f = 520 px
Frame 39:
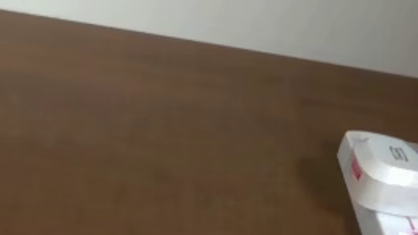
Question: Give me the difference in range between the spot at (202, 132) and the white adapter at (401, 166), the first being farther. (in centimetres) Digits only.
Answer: 9.2

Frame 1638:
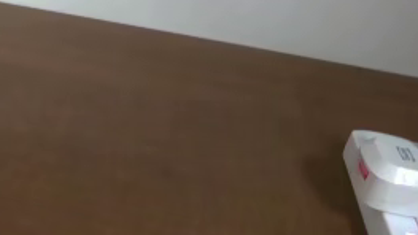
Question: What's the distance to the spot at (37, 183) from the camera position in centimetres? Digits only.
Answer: 35.5

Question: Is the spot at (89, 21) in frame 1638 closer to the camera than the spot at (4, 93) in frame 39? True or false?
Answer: False.

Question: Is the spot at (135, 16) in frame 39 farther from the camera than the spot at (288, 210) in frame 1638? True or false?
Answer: True.

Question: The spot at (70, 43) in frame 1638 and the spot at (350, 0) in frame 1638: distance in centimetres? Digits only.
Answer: 31.1

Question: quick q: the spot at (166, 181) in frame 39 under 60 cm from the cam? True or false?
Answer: True.

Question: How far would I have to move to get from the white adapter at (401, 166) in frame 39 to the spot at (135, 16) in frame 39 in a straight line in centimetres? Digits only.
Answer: 35.0

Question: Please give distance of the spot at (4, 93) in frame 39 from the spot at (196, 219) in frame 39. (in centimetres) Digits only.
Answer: 21.5

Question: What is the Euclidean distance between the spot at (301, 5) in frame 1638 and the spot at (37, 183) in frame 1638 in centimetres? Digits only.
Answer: 37.8

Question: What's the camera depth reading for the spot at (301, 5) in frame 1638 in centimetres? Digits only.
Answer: 60.7

